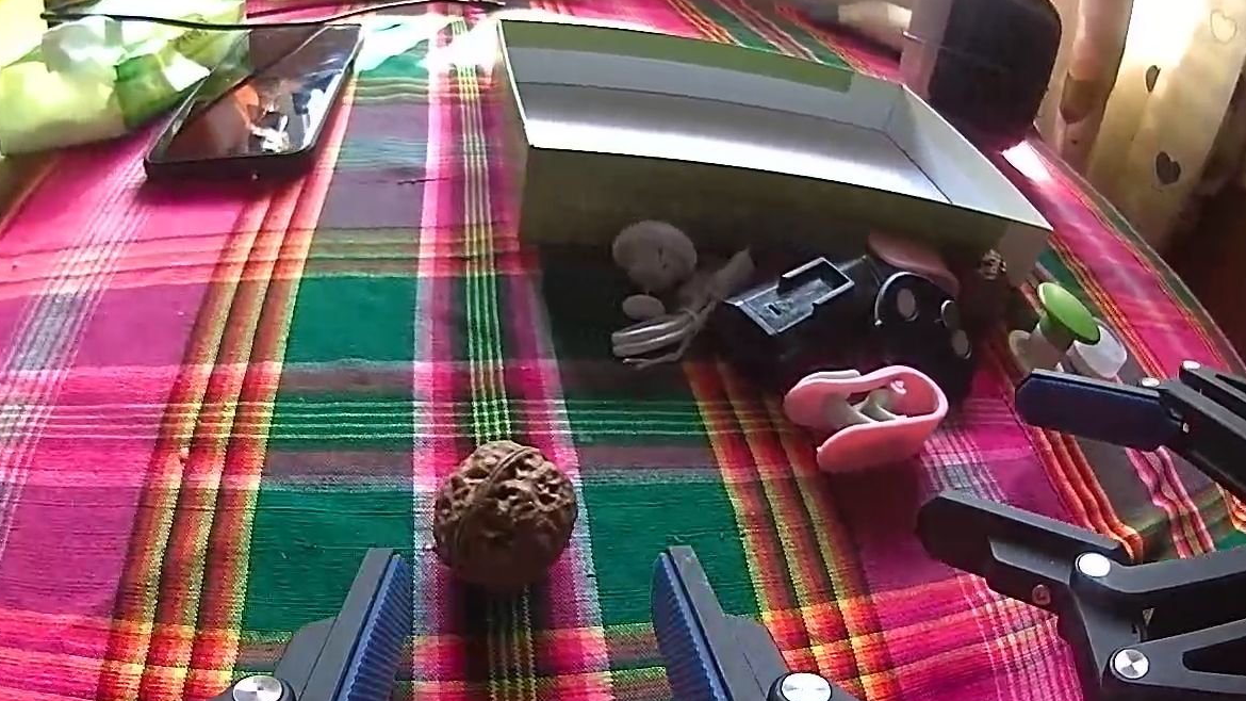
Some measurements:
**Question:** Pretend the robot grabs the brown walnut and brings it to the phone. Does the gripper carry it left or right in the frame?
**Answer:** Left

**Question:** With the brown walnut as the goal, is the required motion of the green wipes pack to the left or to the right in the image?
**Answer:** Right

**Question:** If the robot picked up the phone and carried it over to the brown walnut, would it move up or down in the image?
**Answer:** Down

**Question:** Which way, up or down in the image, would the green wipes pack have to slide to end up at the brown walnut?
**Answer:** Down

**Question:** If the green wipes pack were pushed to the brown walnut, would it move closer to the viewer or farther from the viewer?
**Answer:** Closer

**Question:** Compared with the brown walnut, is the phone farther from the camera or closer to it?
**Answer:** Farther

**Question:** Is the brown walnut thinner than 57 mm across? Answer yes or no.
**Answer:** Yes

